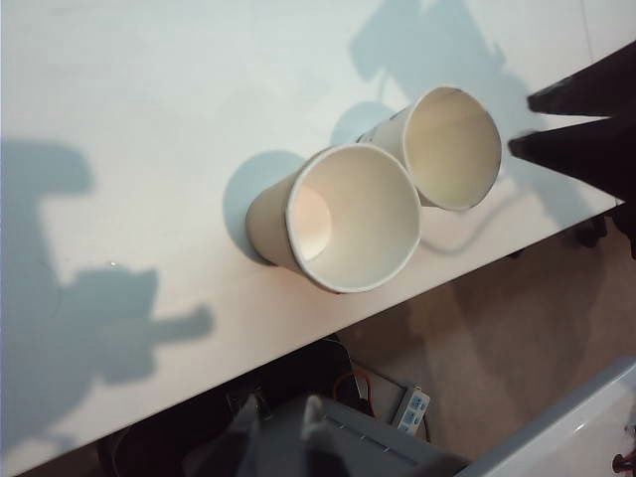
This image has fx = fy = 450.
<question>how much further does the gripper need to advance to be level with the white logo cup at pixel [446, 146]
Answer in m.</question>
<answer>0.235</answer>
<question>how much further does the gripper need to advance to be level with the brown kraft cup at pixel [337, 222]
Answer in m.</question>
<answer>0.206</answer>
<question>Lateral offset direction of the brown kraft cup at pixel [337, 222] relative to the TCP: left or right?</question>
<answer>right</answer>
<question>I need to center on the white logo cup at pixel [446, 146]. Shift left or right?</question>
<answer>right</answer>
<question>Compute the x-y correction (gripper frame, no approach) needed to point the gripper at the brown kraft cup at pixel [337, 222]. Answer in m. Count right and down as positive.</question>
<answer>[0.015, 0.057]</answer>
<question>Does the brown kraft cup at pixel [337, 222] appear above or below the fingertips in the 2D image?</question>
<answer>above</answer>
